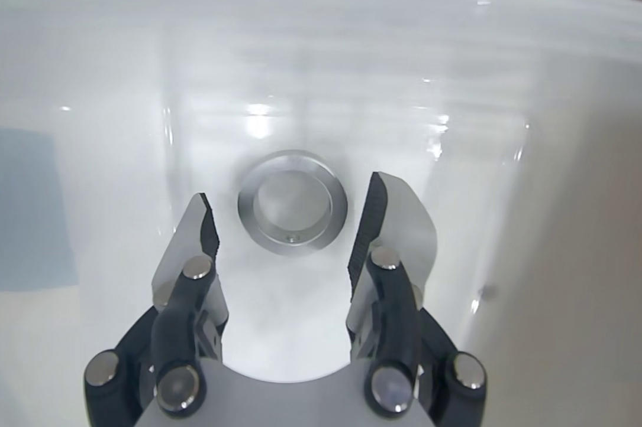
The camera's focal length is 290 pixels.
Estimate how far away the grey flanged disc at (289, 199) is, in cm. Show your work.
Real size ≈ 5.3 cm
Edge pixels: (262, 159), (321, 248)
Size in pixels = √((321 - 262)² + (248 - 159)²) = 107 px
Depth = focal length · real size / size in pixels = 290 · 5.3 / 107 = 14.4 cm
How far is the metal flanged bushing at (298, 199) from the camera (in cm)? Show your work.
Real size ≈ 5.0 cm
Edge pixels: (245, 228), (338, 179)
Size in pixels = √((338 - 245)² + (228 - 179)²) = 105 px
Depth = focal length · real size / size in pixels = 290 · 5.0 / 105 = 13.8 cm
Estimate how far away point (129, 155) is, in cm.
13.8
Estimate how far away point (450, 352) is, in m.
0.068
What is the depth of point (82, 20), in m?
0.118
